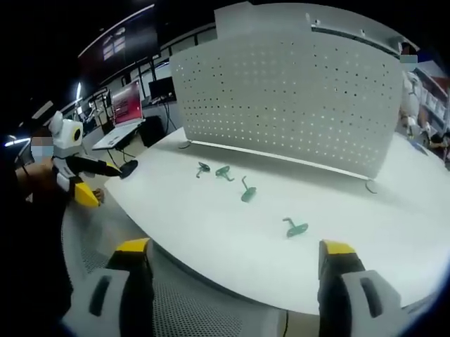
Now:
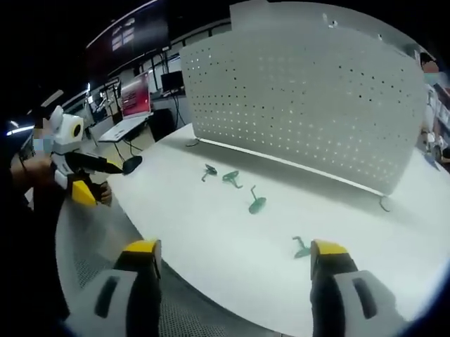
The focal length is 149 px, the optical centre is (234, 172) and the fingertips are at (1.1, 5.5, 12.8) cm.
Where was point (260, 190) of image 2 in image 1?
[251, 181]
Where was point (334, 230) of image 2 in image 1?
[322, 212]
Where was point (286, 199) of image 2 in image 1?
[275, 187]
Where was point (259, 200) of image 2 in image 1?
[250, 190]
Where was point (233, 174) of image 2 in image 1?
[224, 169]
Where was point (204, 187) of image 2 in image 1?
[198, 183]
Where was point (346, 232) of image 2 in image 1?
[334, 213]
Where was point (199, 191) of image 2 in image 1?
[193, 187]
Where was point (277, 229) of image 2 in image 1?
[268, 213]
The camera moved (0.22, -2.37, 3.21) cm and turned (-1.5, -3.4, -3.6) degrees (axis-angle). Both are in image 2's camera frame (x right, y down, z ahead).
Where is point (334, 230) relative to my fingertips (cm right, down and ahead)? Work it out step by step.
Same point in image 1: (322, 212)
Lens distortion: too large to triangulate
Depth by eye ≈ 22.9 cm
Right of the camera ≈ 19.8 cm
Down from the camera ≈ 11.6 cm
Offset = (right, down, depth) - fingertips = (19.8, 11.6, 22.9) - (1.1, 5.5, 12.8) = (18.7, 6.1, 10.1) cm
Is that point where the fingertips would close? no
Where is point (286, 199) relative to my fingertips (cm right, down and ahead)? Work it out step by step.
Same point in image 1: (275, 187)
Lens distortion: small
With the camera's turn undone = (275, 187) rotated by (1.5, 3.4, 3.6) degrees = (284, 186)
Shift in y = 186 - 199 = -13 px
Pixels from centre = 186 - 172 = 14 px
Depth = (focal length × move down - pixels from centre × move ahead) / shift = (149 × (-2.37) - 14 × 3.21) / (-13) = (-353.13 - 44.94) / (-13) = -398.07 / (-13) = 30.6 cm
Right of the camera ≈ 11.4 cm
Down from the camera ≈ 5.8 cm
Offset = (right, down, depth) - fingertips = (11.4, 5.8, 30.6) - (1.1, 5.5, 12.8) = (10.3, 0.3, 17.8) cm
Is that point where the fingertips would close? no
